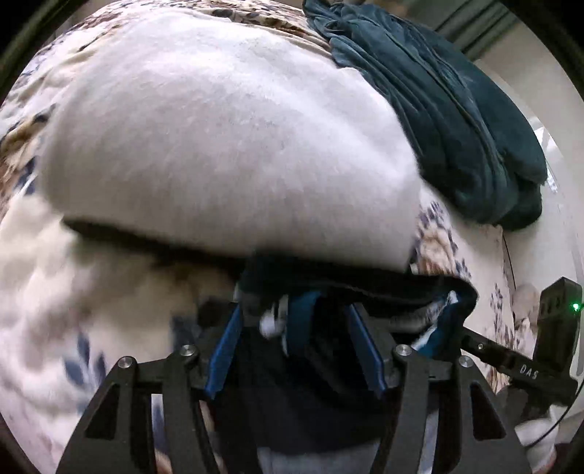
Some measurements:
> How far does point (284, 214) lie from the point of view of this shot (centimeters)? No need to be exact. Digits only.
11
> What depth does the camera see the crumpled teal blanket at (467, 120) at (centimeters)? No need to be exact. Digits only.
24
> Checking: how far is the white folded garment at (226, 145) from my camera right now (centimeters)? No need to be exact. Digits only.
9
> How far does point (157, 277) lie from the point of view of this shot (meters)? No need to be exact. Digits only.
0.12
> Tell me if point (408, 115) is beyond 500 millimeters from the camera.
no
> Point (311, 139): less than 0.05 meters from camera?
no
